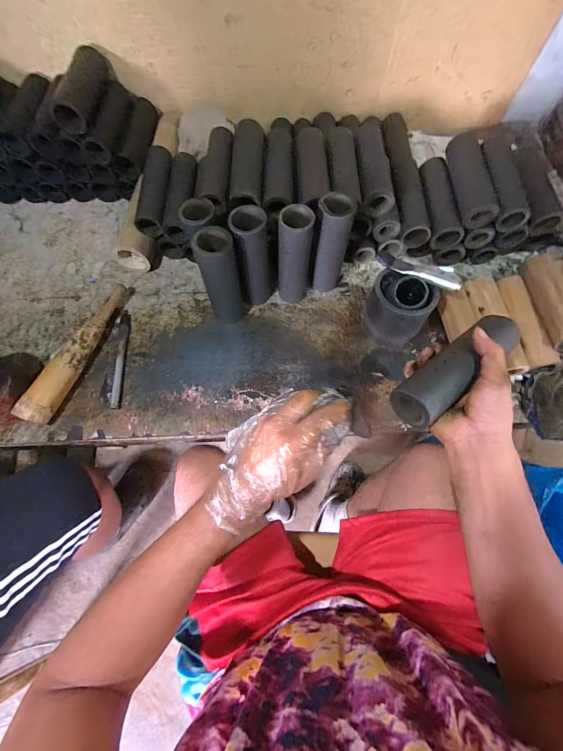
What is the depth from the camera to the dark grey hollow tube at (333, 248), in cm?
53.3
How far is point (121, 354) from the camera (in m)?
0.541
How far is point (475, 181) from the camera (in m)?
0.529
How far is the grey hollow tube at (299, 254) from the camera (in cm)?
52.0
